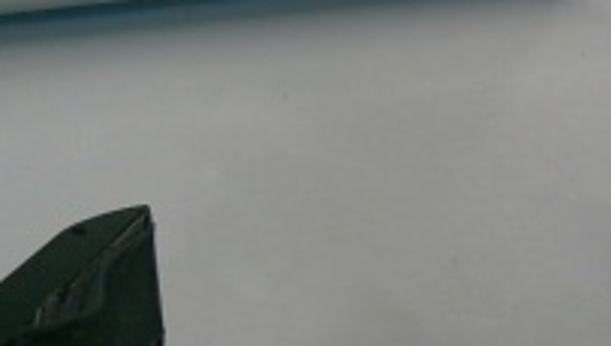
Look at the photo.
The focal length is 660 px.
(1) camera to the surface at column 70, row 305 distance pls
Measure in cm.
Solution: 7.2
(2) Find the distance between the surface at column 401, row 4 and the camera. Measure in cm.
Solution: 19.0
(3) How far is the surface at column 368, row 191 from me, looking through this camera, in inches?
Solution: 6.1
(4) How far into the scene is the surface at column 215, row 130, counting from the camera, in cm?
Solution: 16.6
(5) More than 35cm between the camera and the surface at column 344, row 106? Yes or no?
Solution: no
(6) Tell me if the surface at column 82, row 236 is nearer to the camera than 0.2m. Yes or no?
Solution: yes
